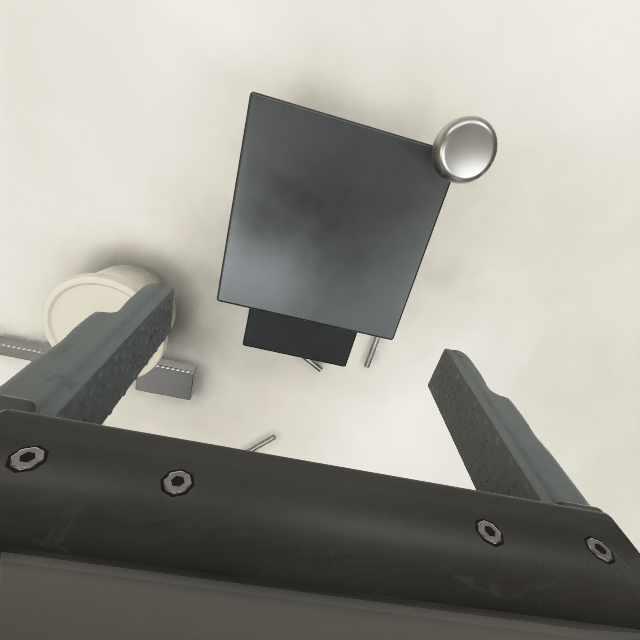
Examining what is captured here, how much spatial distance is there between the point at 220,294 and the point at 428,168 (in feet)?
0.474

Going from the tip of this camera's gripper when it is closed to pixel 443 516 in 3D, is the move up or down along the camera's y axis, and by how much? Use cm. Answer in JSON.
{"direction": "down", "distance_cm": 2.5}

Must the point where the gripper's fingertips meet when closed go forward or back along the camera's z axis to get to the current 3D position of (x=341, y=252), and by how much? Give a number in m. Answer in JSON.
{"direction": "forward", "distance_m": 0.074}

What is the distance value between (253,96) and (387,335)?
16.0 centimetres

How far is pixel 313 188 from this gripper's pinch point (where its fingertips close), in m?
0.102

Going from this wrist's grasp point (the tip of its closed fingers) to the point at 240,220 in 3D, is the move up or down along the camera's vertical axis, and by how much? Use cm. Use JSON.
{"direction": "up", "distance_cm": 6.6}

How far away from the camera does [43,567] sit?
41 millimetres

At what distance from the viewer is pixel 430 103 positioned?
27.7 centimetres

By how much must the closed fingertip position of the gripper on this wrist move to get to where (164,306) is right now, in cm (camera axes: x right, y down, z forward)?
(-5.1, -1.3, -2.1)

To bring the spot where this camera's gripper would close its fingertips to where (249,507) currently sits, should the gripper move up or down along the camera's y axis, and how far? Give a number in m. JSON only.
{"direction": "down", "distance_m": 0.019}

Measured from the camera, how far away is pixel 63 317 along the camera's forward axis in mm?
290

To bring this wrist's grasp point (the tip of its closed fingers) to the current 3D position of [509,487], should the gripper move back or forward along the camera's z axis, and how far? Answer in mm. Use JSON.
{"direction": "back", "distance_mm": 52}

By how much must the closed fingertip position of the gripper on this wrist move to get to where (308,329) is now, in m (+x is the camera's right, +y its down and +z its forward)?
(-0.004, -0.001, 0.116)

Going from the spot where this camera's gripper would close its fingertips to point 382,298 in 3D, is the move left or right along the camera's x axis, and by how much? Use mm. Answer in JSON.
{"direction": "right", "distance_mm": 44}

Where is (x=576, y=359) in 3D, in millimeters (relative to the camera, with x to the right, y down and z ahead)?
(262, 40, 379)

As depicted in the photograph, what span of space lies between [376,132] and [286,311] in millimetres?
116

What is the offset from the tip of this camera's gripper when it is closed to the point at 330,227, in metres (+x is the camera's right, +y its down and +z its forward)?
(0.010, -0.063, 0.068)

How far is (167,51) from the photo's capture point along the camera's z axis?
0.853ft

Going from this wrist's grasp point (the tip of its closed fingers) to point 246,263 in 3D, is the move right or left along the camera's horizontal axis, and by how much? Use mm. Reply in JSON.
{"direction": "left", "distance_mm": 41}

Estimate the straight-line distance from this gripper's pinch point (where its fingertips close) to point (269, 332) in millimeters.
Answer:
121
